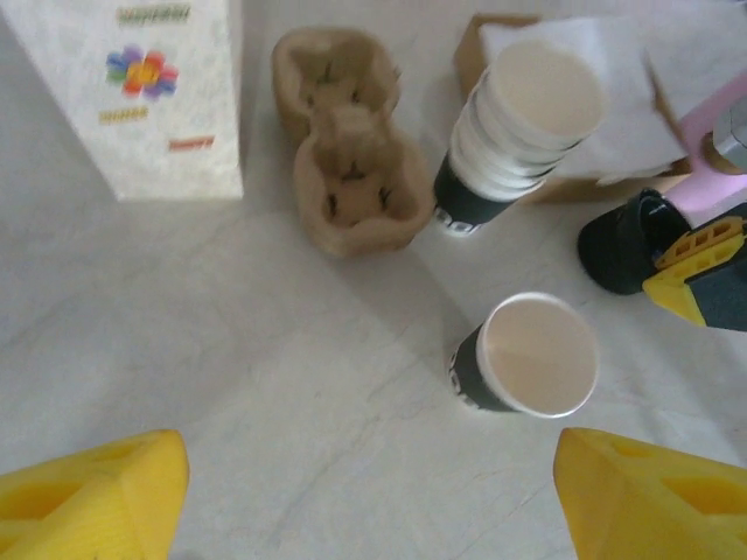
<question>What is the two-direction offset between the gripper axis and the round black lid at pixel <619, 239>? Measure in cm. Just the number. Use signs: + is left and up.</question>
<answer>[-17.8, -4.2]</answer>
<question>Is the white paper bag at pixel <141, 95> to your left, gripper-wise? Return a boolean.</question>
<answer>true</answer>
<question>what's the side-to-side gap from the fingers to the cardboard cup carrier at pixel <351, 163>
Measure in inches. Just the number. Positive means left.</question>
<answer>+0.5</answer>
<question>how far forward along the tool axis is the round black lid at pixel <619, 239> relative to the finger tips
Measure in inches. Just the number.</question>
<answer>9.2</answer>
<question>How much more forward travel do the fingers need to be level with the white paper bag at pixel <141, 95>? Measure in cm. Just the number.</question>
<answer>25.2</answer>
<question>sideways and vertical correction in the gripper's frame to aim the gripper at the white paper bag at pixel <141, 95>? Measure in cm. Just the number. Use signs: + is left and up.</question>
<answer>[+14.7, +5.2]</answer>
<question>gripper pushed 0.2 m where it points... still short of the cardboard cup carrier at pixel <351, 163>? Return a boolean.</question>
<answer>true</answer>
